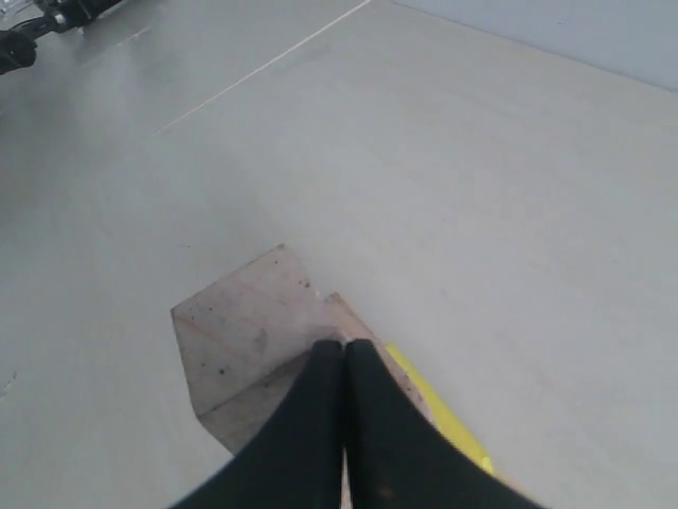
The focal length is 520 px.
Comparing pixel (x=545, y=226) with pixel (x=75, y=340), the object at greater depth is pixel (x=75, y=340).
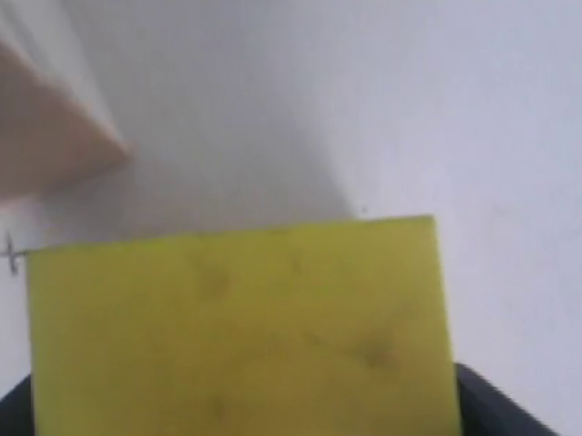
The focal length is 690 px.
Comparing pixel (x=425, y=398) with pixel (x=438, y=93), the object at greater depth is pixel (x=438, y=93).
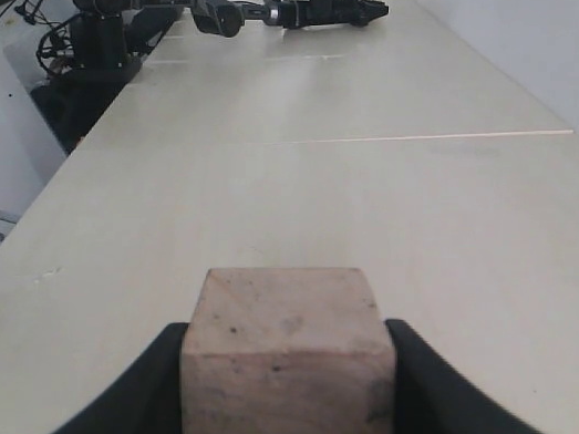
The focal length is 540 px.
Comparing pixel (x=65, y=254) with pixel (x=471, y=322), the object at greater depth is pixel (x=65, y=254).
